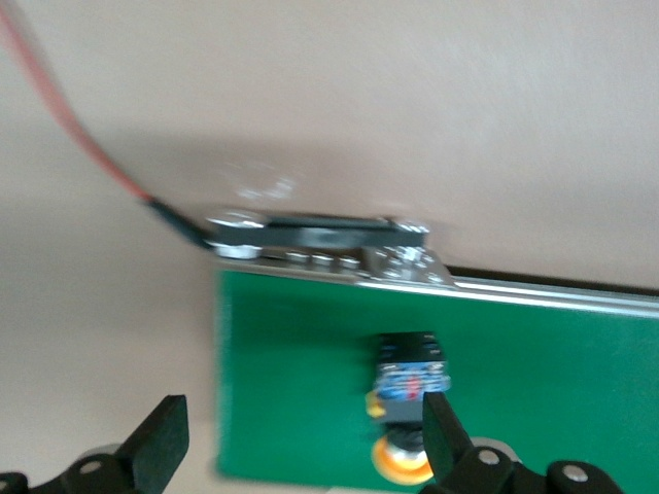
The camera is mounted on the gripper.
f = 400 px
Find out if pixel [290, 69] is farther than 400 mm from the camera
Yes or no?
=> No
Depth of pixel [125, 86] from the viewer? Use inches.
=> 9.9 in.
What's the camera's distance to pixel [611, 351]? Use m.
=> 0.230 m.
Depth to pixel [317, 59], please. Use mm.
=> Maybe 245 mm.
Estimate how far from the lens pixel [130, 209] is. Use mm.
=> 276 mm.
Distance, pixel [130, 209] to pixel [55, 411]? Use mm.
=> approx 197 mm
